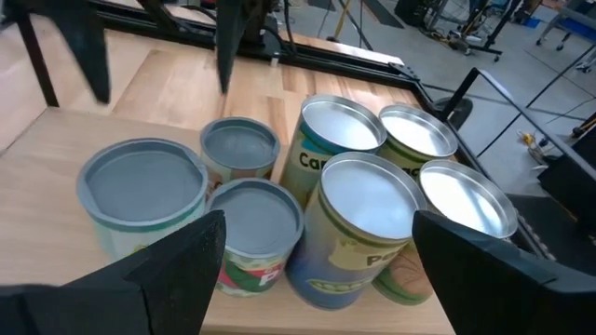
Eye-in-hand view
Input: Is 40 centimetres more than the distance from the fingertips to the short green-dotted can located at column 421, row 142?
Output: Yes
